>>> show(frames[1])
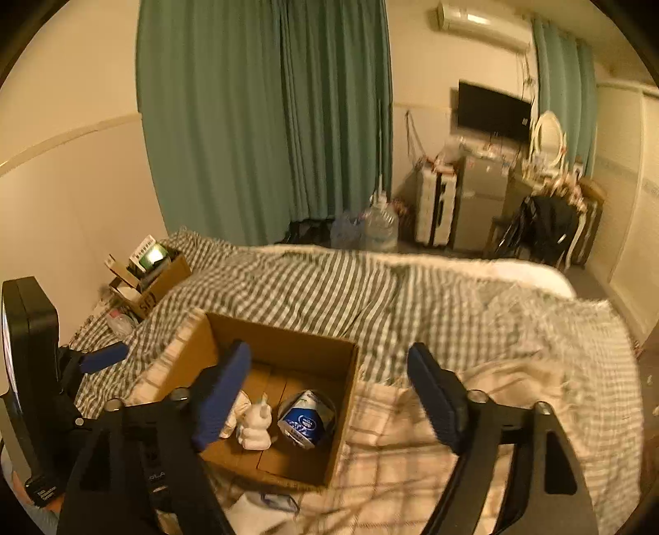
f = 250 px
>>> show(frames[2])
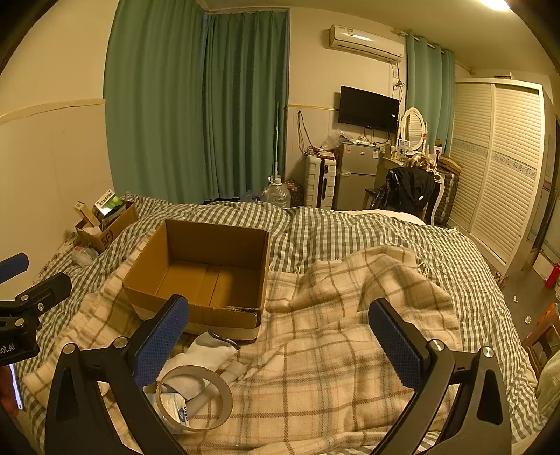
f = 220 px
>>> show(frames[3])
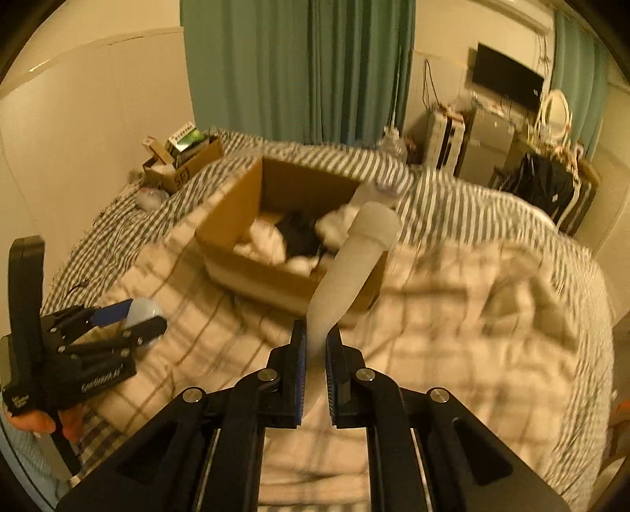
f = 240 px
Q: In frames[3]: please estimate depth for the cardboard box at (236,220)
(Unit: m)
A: 0.34m
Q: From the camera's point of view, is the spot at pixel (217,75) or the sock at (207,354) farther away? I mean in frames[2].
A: the spot at pixel (217,75)
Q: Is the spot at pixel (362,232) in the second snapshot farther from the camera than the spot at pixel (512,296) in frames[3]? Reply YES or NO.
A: YES
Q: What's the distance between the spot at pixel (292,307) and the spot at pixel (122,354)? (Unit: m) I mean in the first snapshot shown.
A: 0.33m
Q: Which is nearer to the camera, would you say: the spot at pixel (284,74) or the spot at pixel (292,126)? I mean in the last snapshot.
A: the spot at pixel (284,74)
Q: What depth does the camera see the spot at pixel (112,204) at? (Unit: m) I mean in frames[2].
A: 0.56m
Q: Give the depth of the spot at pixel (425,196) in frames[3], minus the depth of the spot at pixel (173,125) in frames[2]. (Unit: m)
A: -0.95m
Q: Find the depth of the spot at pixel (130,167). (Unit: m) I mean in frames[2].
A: 0.99m
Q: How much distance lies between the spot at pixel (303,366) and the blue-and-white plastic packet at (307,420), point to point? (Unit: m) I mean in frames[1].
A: 0.10m
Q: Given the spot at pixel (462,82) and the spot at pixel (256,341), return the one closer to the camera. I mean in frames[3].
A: the spot at pixel (256,341)
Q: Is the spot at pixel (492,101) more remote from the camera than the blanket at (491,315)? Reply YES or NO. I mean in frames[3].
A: YES
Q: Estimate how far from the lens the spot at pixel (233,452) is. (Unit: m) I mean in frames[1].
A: 0.27m
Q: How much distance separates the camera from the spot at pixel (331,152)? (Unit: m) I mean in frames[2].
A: 1.98m
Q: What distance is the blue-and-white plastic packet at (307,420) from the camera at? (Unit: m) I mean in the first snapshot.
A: 0.28m
